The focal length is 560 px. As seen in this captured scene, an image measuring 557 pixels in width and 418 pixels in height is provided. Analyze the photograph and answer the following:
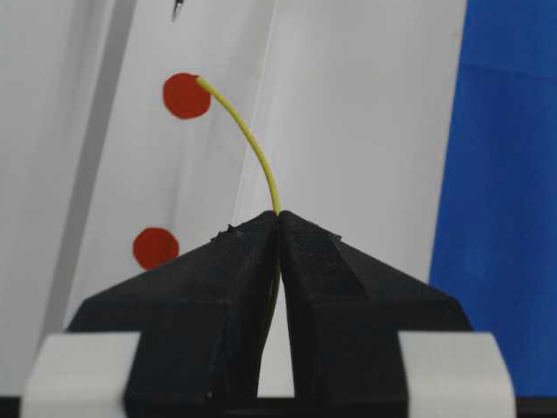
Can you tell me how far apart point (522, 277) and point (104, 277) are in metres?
0.170

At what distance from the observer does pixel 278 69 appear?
234 millimetres

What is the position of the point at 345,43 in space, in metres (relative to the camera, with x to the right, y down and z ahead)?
(0.028, -0.070, 0.239)

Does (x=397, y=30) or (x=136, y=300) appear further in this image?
(x=397, y=30)

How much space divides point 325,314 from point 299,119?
16.8 centimetres

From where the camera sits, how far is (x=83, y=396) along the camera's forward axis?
0.062 metres

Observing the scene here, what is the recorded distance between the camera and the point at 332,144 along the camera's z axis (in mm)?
235

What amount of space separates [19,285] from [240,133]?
10.5 cm

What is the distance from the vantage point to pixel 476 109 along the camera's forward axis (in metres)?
0.241

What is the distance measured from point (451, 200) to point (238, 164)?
97 millimetres

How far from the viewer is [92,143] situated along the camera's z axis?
220 mm

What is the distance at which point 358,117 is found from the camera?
23.7 centimetres

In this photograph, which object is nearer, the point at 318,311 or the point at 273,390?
the point at 318,311

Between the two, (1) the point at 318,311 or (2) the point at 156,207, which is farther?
(2) the point at 156,207

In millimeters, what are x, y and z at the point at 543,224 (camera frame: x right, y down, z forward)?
(111, 7, 237)

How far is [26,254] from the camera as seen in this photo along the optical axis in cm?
21.7

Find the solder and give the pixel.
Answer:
(247,140)

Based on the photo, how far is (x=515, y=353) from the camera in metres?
0.240
